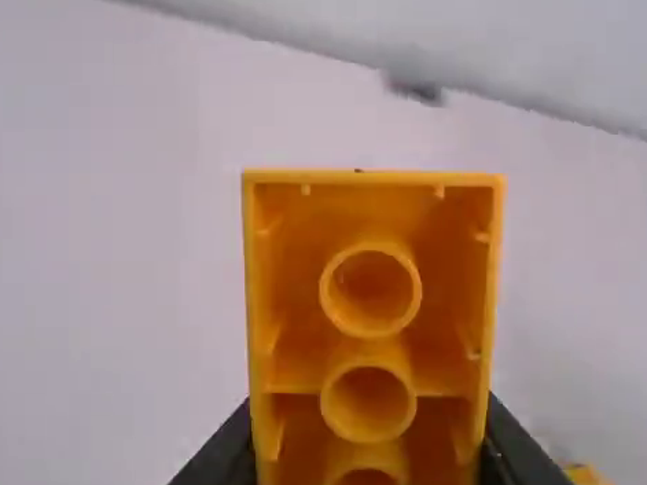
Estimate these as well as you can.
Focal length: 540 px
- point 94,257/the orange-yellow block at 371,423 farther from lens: point 94,257
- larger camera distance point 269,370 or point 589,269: point 589,269
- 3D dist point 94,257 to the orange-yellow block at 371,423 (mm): 278
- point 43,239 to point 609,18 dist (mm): 552
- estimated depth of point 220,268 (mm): 345
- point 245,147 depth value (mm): 401
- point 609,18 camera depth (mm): 525
